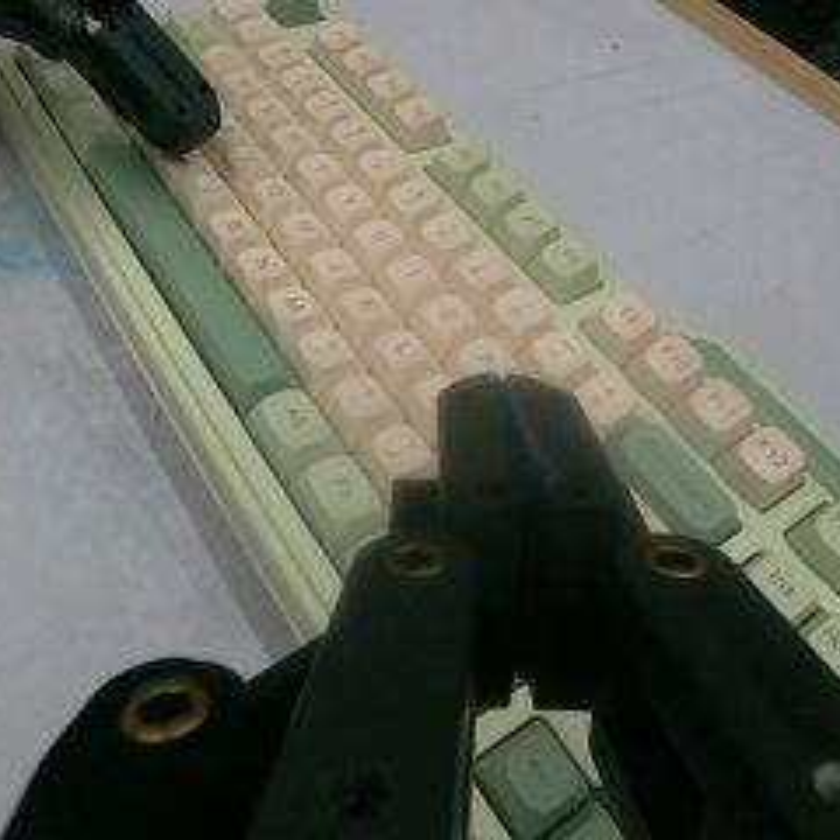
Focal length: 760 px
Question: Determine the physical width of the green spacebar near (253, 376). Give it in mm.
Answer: 17 mm

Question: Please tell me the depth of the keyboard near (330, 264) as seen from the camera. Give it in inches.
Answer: 9.0 in

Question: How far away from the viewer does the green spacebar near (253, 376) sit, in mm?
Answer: 199 mm

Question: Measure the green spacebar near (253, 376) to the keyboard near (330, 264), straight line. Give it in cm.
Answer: 4.8 cm

